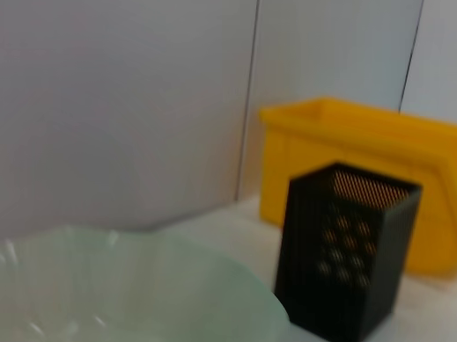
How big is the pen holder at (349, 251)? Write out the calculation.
True span ≈ 12.9 cm
Edges: (319, 337), (360, 167)
Apparent span = √((360 - 319)² + (337 - 167)²) = 175 px
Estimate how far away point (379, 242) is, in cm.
33.4
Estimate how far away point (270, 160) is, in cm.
52.5
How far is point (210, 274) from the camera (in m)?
0.355
